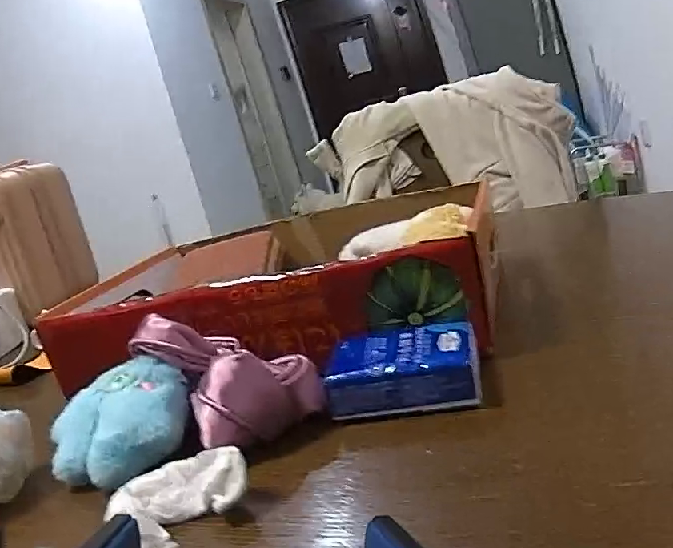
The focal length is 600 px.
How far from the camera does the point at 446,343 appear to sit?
0.950 feet

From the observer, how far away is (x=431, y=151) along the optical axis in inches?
49.71

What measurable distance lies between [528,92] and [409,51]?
3704 millimetres

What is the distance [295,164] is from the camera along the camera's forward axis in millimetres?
4412

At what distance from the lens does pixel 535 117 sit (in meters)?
1.132

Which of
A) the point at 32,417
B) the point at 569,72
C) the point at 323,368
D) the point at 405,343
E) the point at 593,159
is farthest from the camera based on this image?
the point at 569,72

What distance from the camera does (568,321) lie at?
345mm

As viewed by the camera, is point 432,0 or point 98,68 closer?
point 98,68

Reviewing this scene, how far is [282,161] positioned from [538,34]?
2123 millimetres

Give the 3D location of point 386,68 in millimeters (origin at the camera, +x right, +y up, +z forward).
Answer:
(433, 1675, 4635)

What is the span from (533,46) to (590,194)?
133.4 centimetres

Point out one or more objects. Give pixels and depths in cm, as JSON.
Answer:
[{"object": "purple satin bag", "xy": [251, 394], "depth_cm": 27.4}, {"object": "white cloth", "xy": [183, 490], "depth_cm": 23.7}, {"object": "blue plush", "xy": [119, 418], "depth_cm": 28.0}, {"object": "blue tissue pack", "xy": [403, 370], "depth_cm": 27.4}, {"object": "red cardboard box", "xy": [251, 322], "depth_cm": 35.1}]

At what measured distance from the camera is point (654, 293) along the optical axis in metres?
0.357

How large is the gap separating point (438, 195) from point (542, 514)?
36.7 centimetres

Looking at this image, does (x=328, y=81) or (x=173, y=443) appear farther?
(x=328, y=81)

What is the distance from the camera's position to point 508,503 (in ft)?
0.651

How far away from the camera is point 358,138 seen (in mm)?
1284

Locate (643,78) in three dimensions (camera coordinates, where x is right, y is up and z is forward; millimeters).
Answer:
(933, 625, 1565)
